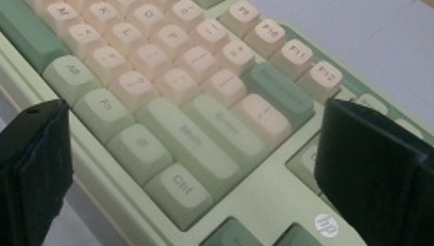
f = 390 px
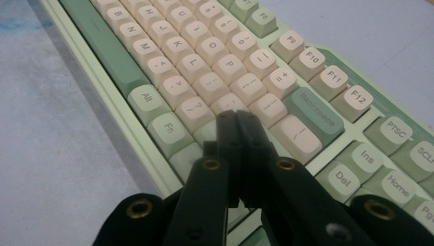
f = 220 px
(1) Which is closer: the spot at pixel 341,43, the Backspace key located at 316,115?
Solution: Backspace key located at 316,115
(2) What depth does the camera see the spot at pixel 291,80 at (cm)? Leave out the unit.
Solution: 13.8
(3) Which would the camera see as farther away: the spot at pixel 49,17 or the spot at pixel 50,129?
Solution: spot at pixel 49,17
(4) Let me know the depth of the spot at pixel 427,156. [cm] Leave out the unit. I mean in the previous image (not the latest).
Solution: 7.6
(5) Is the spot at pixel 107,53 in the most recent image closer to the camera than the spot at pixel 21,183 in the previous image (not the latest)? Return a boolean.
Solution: False
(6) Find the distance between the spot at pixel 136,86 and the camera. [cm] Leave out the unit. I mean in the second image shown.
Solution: 13.4
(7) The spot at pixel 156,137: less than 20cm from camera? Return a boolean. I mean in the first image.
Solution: True
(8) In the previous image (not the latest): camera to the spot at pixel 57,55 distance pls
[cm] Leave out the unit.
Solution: 16.9
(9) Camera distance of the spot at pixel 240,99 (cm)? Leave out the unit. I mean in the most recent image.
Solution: 13.7
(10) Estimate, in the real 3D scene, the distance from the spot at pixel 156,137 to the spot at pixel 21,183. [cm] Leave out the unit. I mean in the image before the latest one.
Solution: 9.7
